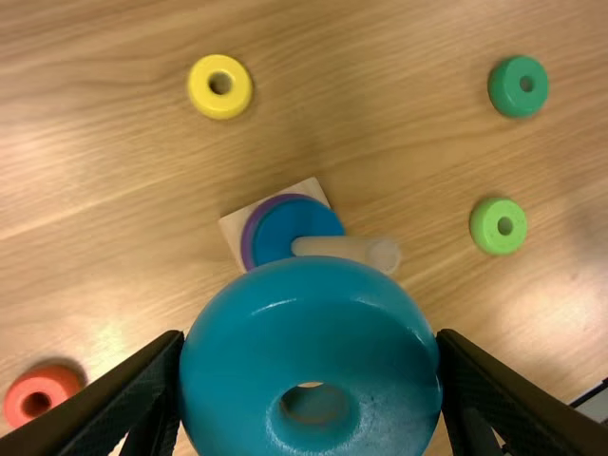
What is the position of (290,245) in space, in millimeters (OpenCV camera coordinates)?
(-11, 13, 249)

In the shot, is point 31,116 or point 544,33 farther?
point 544,33

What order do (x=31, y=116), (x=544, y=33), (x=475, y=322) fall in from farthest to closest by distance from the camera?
(x=544, y=33) → (x=475, y=322) → (x=31, y=116)

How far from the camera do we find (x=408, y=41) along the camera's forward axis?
339 mm

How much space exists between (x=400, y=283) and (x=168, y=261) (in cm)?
19.7

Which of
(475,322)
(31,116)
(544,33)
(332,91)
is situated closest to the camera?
(31,116)

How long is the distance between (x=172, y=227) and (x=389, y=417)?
0.25 metres

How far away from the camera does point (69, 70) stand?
271mm

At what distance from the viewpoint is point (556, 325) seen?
37.3 cm

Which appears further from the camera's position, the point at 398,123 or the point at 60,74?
the point at 398,123

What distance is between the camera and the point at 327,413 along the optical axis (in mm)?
83

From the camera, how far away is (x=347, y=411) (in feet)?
0.26

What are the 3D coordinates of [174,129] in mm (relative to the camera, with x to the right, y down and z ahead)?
(-103, -75, 288)

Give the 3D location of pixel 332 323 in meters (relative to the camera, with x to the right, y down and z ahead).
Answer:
(0.005, 0.019, 0.074)

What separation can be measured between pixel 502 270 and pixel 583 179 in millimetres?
140

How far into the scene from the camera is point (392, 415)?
77 millimetres

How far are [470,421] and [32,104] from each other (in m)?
0.33

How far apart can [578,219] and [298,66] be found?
323 mm

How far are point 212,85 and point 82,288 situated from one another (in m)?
0.18

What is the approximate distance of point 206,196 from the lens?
0.29 meters

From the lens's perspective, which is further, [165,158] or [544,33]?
[544,33]

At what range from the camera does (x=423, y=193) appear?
1.113 ft

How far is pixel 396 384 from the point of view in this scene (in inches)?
3.00
